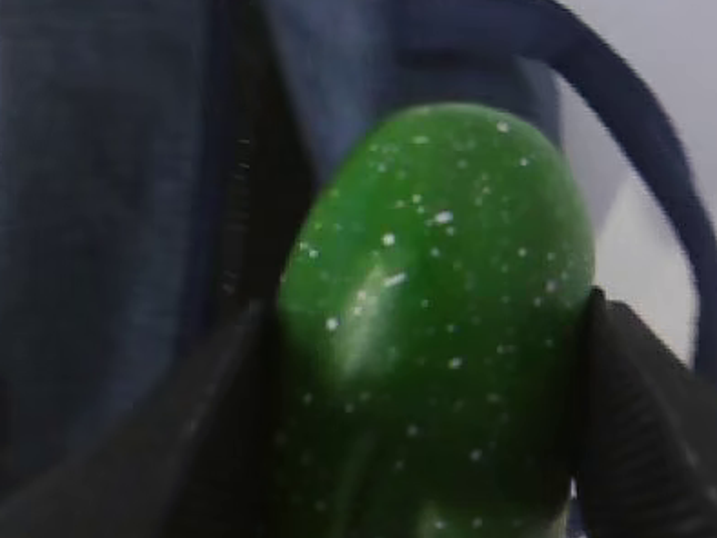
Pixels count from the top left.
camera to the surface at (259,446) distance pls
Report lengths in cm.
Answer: 11.0 centimeters or so.
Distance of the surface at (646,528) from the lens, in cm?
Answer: Maybe 8.9 centimeters.
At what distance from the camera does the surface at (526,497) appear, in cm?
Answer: I'd estimate 10.6 centimeters.
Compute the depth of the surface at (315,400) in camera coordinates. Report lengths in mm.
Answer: 105 millimeters or so.
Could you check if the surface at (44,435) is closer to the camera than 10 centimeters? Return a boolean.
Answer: false
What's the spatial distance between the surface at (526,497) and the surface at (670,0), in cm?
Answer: ~26.4 centimeters
